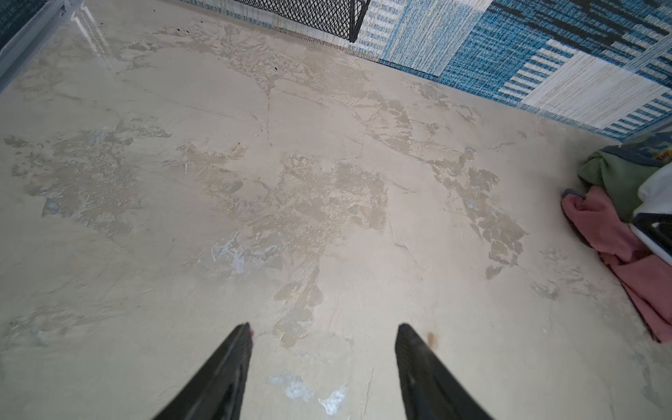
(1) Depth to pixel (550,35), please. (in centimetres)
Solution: about 40.8 cm
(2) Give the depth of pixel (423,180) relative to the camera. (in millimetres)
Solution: about 342 mm
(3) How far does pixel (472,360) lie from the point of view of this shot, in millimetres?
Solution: about 257 mm
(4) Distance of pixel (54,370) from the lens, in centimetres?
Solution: about 17.1 cm
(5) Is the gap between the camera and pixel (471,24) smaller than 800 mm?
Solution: yes
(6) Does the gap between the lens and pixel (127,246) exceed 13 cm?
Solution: yes
